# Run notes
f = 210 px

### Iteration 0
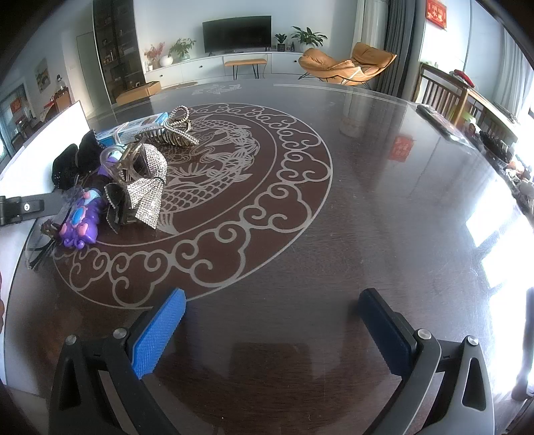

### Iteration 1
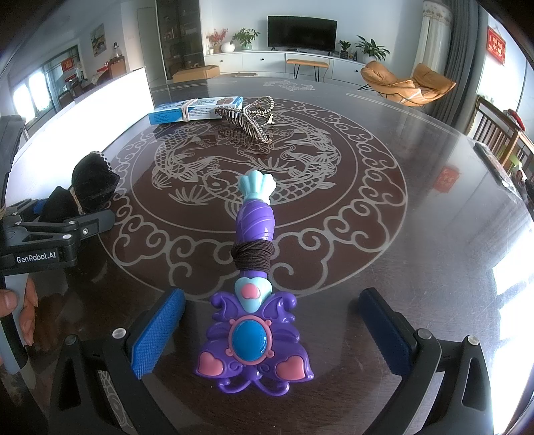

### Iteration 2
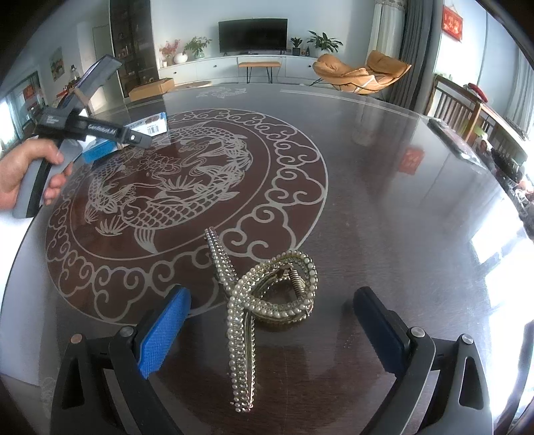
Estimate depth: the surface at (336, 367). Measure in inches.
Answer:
approx. 3.7 inches
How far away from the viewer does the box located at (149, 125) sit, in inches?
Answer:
approx. 9.2 inches
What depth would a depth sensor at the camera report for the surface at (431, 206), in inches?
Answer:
approx. 6.8 inches
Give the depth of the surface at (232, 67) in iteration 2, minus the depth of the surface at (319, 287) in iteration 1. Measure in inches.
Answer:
73.2 inches
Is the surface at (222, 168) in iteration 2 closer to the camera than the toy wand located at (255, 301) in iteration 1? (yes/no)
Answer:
no
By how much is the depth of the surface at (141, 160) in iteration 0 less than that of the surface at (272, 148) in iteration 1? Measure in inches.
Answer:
2.2 inches
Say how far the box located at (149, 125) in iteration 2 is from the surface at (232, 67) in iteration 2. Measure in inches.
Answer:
approx. 102.9 inches
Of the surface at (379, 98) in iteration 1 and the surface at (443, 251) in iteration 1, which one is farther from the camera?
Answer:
the surface at (379, 98) in iteration 1
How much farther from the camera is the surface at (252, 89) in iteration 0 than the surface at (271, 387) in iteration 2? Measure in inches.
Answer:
10.6 inches
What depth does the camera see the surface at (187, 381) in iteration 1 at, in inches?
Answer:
approx. 3.4 inches
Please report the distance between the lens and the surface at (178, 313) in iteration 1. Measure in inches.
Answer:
approx. 4.0 inches
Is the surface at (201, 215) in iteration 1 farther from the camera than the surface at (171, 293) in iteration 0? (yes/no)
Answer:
yes
